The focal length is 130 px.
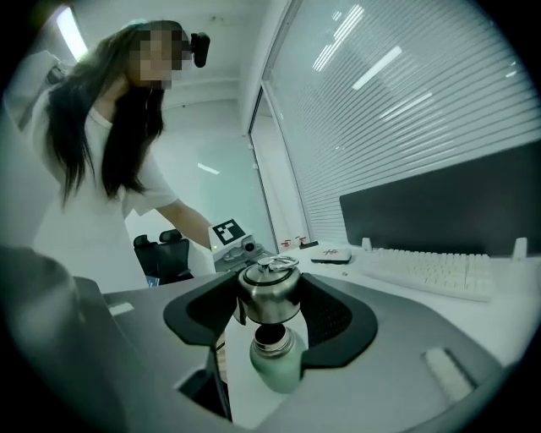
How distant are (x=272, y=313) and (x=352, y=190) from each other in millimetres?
581

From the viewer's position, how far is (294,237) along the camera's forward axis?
1984 millimetres

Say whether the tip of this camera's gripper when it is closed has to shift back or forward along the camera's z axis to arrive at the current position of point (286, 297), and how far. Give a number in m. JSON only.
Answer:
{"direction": "back", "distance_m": 0.027}

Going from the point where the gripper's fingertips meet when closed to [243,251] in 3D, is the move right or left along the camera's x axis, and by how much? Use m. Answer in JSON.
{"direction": "left", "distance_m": 0.047}

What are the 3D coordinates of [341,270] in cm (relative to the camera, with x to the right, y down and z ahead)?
(23.8, 20.1, 37.9)

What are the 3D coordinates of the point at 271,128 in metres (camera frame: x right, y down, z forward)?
(0.001, -1.439, 2.016)

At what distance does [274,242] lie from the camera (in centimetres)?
172.2

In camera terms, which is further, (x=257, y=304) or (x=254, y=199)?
(x=254, y=199)

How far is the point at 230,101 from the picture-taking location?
1805 millimetres

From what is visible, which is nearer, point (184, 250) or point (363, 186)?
point (363, 186)

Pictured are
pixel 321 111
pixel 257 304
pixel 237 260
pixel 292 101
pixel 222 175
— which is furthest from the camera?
pixel 222 175

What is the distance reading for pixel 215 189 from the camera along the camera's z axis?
1.641 metres

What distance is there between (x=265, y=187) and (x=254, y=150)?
574mm

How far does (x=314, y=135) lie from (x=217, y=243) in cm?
71.2

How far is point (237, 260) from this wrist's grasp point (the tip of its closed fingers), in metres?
0.133

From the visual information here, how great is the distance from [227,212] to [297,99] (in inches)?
57.38

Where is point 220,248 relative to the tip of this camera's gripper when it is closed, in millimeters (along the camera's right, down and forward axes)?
(-84, 13, 105)

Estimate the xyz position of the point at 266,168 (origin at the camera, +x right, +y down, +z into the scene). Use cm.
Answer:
(-7.9, -66.3, 194.1)

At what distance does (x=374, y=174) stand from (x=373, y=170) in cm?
1.6

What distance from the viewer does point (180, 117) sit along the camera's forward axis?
5.151 ft

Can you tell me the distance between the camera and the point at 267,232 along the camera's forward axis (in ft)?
5.646

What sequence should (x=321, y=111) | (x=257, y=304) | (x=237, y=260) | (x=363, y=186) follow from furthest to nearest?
1. (x=321, y=111)
2. (x=363, y=186)
3. (x=237, y=260)
4. (x=257, y=304)

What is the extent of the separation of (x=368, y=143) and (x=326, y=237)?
540 millimetres

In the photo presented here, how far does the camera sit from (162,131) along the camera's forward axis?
1.475 m

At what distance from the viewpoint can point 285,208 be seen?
2002mm

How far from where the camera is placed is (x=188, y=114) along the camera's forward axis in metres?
1.609

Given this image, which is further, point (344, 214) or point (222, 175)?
point (222, 175)
